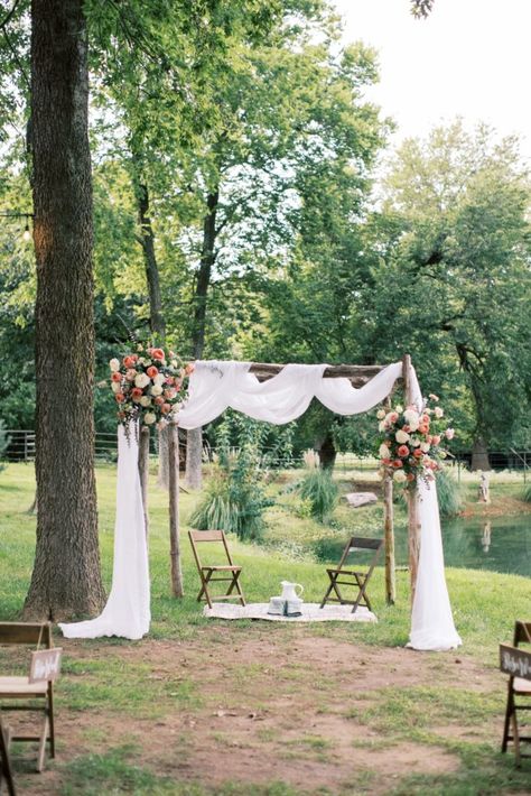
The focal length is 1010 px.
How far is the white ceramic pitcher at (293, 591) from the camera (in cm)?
1153.1
